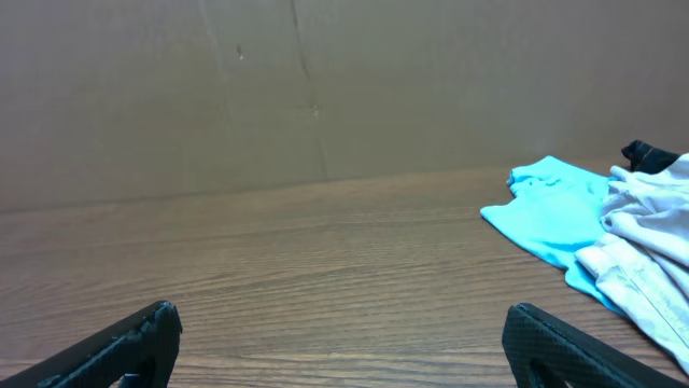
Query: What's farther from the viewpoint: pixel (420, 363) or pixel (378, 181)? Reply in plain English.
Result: Pixel (378, 181), it's more distant.
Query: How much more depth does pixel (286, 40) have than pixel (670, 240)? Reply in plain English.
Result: Depth difference is 24.6 cm.
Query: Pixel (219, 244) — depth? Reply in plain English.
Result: It's roughly 50.5 cm from the lens.
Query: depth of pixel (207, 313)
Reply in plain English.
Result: I'd estimate 37.9 cm.
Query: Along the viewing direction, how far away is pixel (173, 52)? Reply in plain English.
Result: 56.7 cm.
